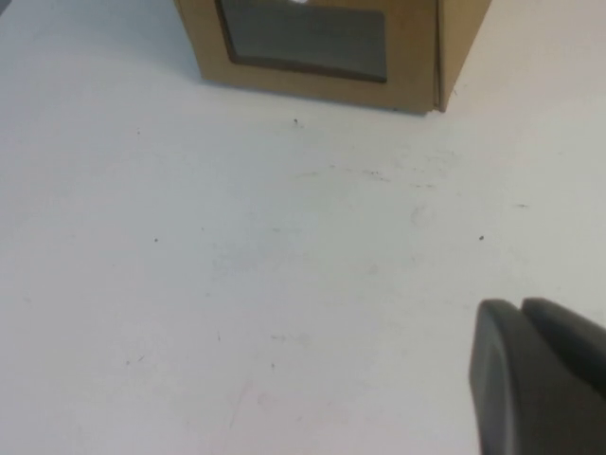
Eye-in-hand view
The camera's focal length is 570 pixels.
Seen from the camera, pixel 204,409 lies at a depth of 43.4 cm.
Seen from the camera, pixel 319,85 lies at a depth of 58.0 cm.
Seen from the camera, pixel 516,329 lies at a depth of 9.5 cm.
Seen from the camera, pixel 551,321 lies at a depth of 10.0 cm.
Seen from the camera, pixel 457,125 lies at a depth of 54.6 cm.
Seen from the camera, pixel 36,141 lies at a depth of 66.1 cm.
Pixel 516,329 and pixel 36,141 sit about 66.8 cm from each other.
